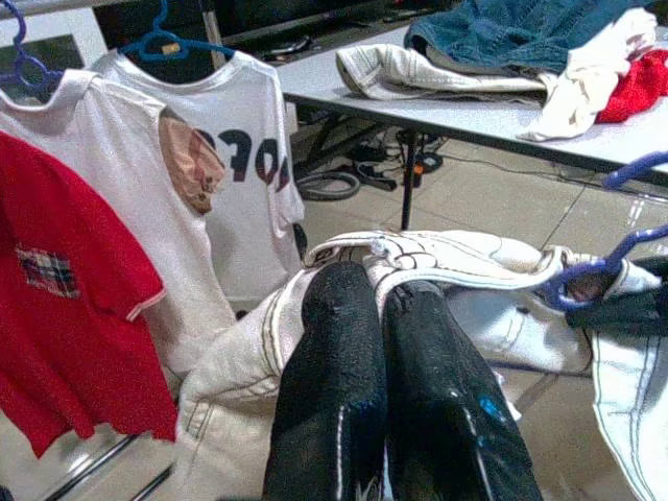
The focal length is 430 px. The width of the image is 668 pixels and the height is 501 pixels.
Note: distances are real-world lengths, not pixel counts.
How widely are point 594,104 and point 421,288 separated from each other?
2.111ft

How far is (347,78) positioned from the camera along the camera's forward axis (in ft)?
2.351

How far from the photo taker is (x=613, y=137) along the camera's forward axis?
22.09 inches

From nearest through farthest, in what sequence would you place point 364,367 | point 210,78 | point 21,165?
1. point 364,367
2. point 21,165
3. point 210,78

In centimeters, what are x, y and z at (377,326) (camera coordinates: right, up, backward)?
(0.6, -1.3, -7.1)

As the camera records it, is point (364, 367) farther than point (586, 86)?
No

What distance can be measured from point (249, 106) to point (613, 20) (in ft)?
2.003

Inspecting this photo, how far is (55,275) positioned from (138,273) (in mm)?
119

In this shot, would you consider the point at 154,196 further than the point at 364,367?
Yes

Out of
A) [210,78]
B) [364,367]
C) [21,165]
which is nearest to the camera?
[364,367]

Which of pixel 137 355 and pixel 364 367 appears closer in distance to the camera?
pixel 364 367

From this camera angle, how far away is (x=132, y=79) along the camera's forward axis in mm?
650

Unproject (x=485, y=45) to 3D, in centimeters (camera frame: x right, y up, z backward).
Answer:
(24.7, 35.1, -71.3)

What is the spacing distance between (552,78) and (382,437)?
0.743 metres

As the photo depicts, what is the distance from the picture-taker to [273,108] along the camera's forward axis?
71.1 centimetres

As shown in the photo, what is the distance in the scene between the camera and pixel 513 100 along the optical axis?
0.687 metres

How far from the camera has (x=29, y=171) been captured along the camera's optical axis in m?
0.487

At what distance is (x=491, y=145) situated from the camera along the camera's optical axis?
1.968 ft

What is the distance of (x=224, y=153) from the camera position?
0.749 metres

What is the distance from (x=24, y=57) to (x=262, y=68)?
1.029 feet

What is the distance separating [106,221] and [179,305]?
26.9 centimetres

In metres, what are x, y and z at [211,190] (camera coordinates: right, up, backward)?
(-0.195, 0.093, -0.637)

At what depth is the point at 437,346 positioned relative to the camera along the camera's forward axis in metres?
0.066
